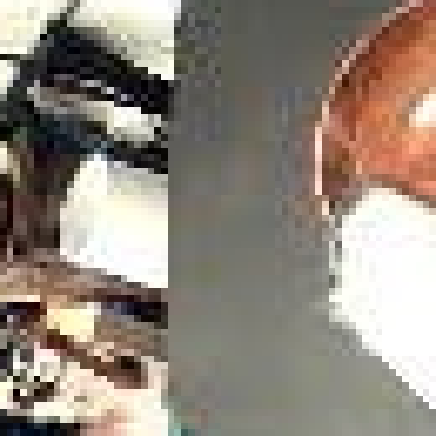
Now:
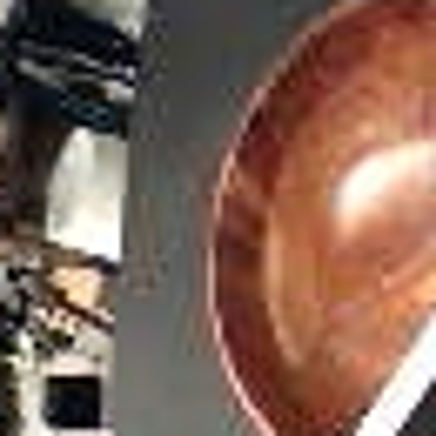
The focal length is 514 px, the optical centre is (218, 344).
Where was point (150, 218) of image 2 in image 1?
[200, 214]
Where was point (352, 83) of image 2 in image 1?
[408, 57]
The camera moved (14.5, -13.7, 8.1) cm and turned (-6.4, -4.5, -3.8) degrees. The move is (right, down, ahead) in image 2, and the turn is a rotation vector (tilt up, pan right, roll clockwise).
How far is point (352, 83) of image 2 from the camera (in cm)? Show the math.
In image 1: (408, 57)
Lens distortion: too large to triangulate
Estimated depth ≈ 30.1 cm
